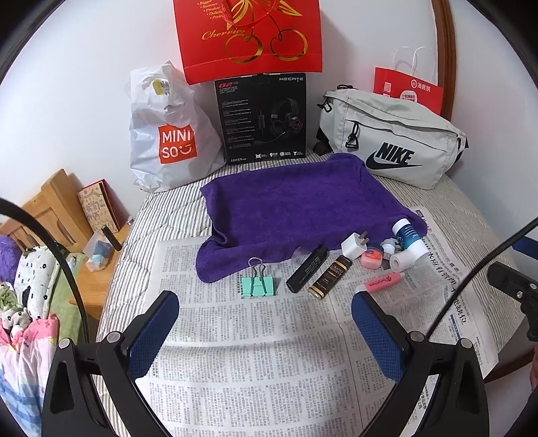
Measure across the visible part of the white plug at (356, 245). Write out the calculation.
Real size: about 3.2 cm
Edges: (348, 236), (363, 253)
Size in the image = sqrt((363 - 348)^2 + (253 - 236)^2) = 23 px
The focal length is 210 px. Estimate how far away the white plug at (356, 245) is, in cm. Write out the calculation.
Distance = focal length * real size / size in the image = 210 * 3.2 / 23 = 29.2 cm
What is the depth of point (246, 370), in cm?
19.3
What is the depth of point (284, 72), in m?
0.356
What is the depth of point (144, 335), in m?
0.068
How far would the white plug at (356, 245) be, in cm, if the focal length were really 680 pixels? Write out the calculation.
Distance = focal length * real size / size in the image = 680 * 3.2 / 23 = 94.6 cm
